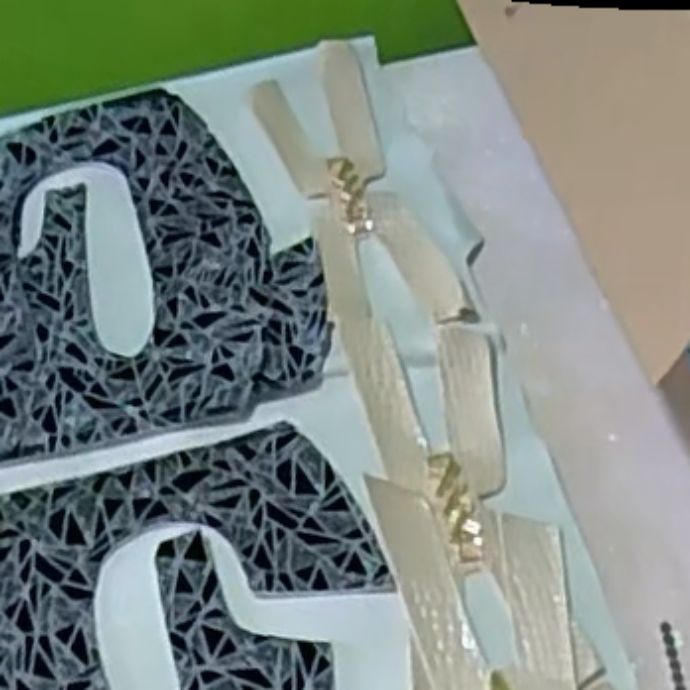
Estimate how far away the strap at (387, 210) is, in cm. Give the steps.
Edge pixels: (323, 43), (455, 325)
Physical size ~ 17.6 cm
Apparent size = sqrt((455 - 323)**2 + (325 - 43)**2) = 311 px
Focal length ~ 1210 px
Depth = focal length * physical size / apparent size = 1210 * 17.6 / 311 = 68.5 cm
